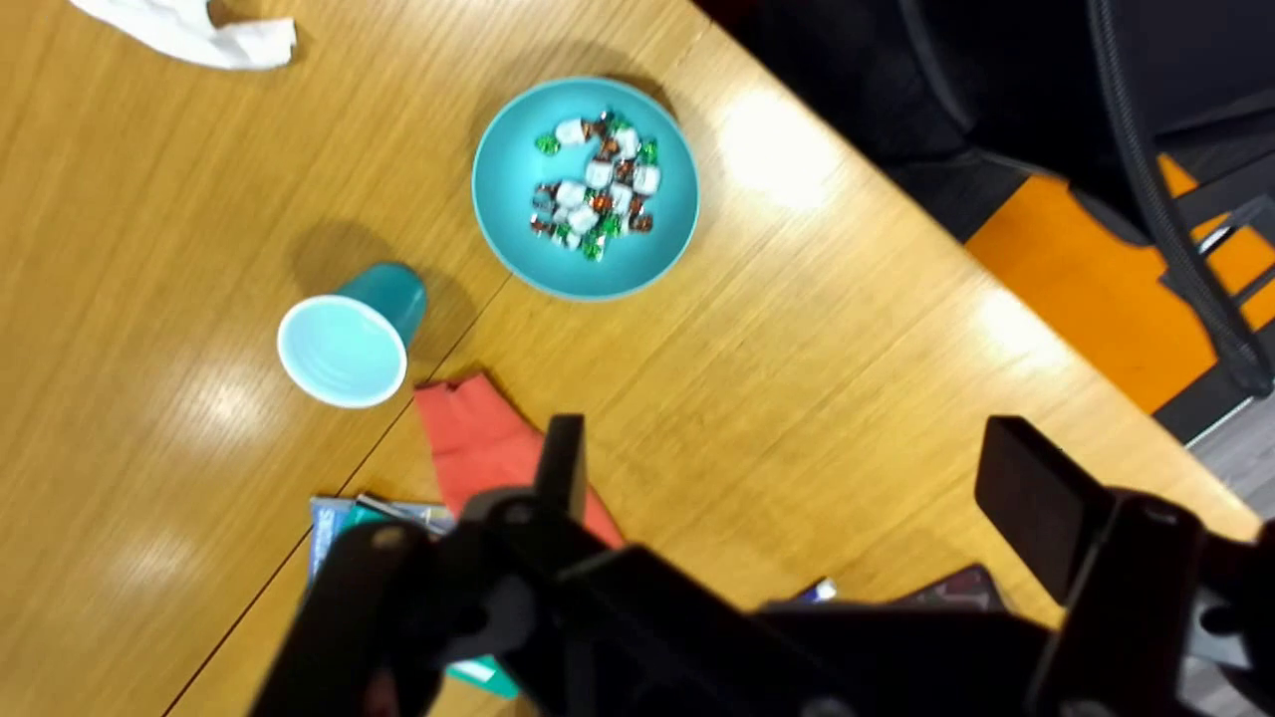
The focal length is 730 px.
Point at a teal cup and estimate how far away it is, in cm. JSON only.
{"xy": [347, 332], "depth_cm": 59.8}
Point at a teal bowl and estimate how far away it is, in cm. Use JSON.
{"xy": [511, 165], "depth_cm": 56.4}
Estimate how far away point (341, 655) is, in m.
0.085
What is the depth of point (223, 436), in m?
0.732
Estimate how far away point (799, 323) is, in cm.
66.4
